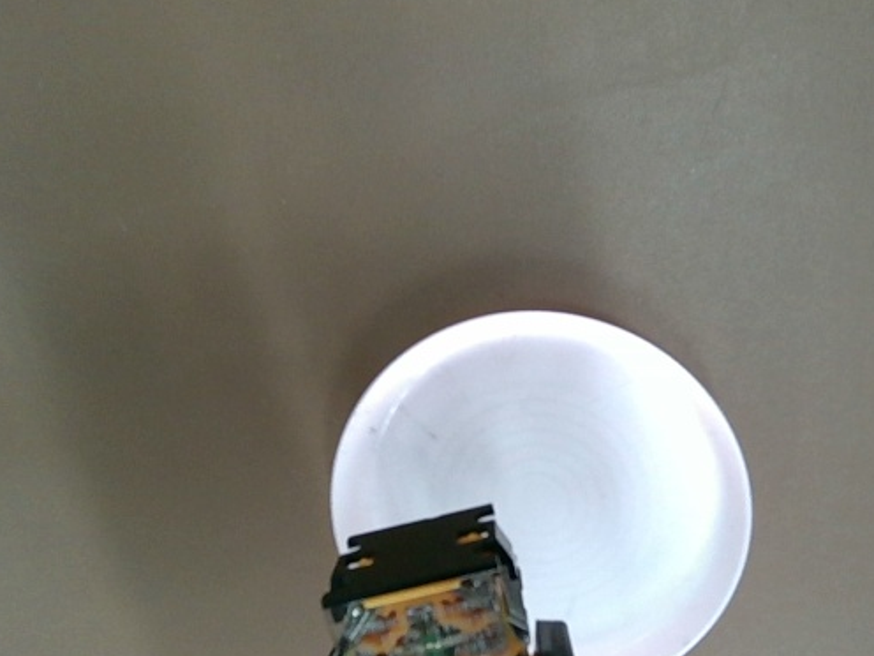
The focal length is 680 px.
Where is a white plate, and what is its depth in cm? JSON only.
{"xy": [543, 415], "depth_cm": 30.2}
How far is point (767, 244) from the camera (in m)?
0.275
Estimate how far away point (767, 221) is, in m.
0.273
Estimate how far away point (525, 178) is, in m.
0.280
